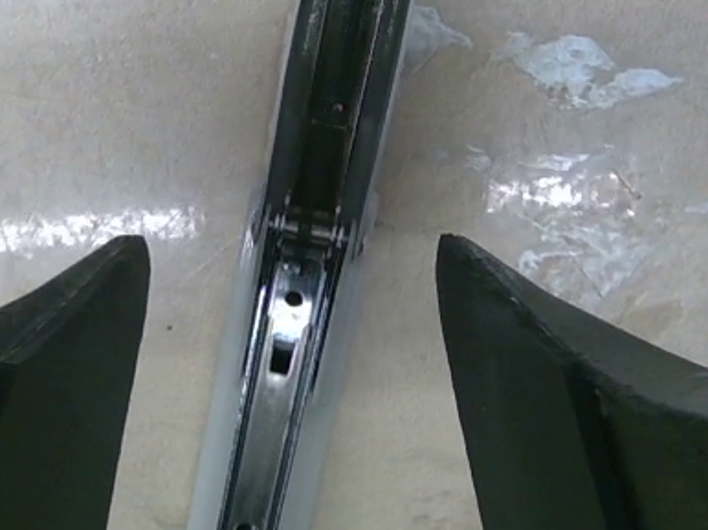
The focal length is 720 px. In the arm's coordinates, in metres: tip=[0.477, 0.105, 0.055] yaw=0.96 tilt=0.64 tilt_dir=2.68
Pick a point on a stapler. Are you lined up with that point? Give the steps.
Stapler: pixel (338, 83)
Spot straight below the gripper: (295, 236)
Gap right in the picture: about 0.009 m
Gap up in the picture: about 0.034 m
Picture right, in the arm's axes = (cos(yaw), sin(yaw)) = (cos(0.96), sin(0.96)) = (0.574, 0.819)
Picture up, in the arm's axes = (-sin(yaw), cos(yaw)) = (-0.819, 0.574)
Move = gap right * picture right + gap up * picture up = 0.009 * (0.574, 0.819) + 0.034 * (-0.819, 0.574) = (-0.023, 0.027) m
New position = tip + move = (0.477, 0.105) + (-0.023, 0.027) = (0.454, 0.132) m
Distance to move = sqrt((-0.023)^2 + 0.027^2) = 0.035 m
Lined up (within 0.02 m)? 0.035 >= 0.02, so no
